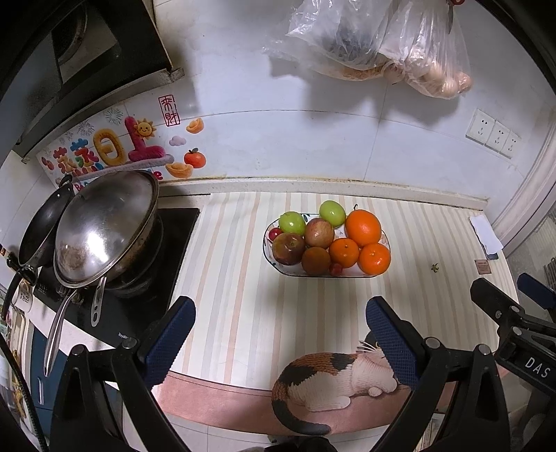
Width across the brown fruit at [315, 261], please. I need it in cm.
Approx. 5.4 centimetres.
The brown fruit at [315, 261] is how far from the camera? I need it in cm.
Approx. 37.7 centimetres.
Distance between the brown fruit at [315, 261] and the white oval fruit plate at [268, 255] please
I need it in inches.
Approx. 3.9 inches.
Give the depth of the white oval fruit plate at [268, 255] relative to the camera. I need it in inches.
Approx. 16.7 inches.
